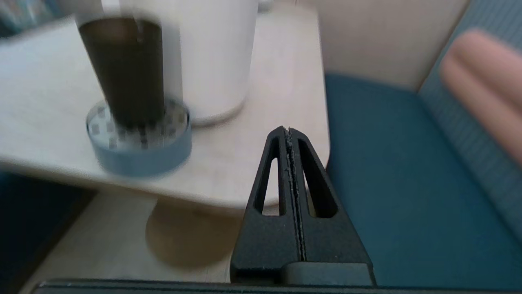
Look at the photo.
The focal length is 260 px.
1. What's the distance to the cup from the camera position? Reply in plain English.
The cup has a depth from the camera of 26.5 centimeters.
2. Check the length of the cup. Reply in plain English.
A ruler laid along the cup would read about 12.4 centimeters.
